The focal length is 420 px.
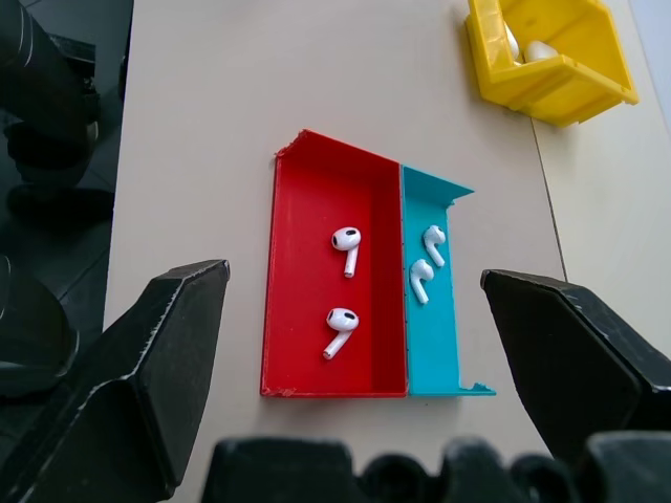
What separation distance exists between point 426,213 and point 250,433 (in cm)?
19.9

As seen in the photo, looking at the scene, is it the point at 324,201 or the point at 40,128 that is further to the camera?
the point at 40,128

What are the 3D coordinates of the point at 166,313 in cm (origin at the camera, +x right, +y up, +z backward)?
(-2.6, -1.0, -6.6)

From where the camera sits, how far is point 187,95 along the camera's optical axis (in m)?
0.243

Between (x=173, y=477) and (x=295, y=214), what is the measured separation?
7.82 inches

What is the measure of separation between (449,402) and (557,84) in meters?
0.307

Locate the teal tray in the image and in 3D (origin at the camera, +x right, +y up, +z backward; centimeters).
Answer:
(450, 313), at (8.6, -4.6, -29.9)

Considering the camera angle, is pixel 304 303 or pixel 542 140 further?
pixel 542 140

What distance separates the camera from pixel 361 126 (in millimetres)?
309

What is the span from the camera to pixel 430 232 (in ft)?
0.996

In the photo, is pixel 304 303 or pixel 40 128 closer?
pixel 304 303

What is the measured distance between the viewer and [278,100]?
27.7 centimetres

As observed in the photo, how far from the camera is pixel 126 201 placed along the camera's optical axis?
0.208 metres

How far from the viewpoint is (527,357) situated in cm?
8.4

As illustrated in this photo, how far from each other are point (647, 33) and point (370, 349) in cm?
77.2

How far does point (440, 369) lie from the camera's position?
0.278 metres

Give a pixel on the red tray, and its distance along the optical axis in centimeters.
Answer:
[305,345], 23.3 centimeters

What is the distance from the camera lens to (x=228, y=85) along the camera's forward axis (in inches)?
10.20

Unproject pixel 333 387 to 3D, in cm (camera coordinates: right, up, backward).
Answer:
(0.2, -7.7, -23.3)
